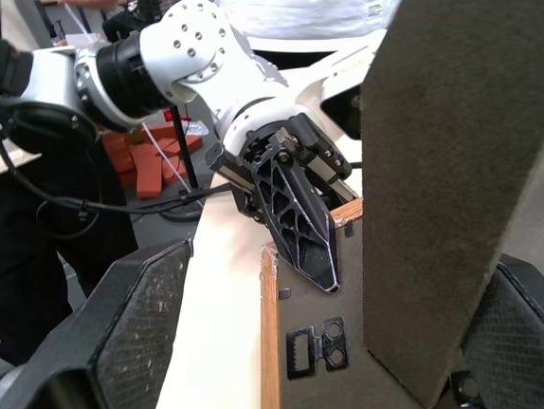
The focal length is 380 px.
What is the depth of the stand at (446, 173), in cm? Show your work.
Physical size ≈ 3.1 cm
Edges: (362, 136), (516, 205)
Apparent size = √((516 - 362)² + (205 - 136)²) = 169 px
Depth = focal length × physical size / apparent size = 380 × 3.1 / 169 = 7.0 cm
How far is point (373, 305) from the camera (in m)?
0.109
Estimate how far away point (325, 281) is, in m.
0.152
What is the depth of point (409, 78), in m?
0.063
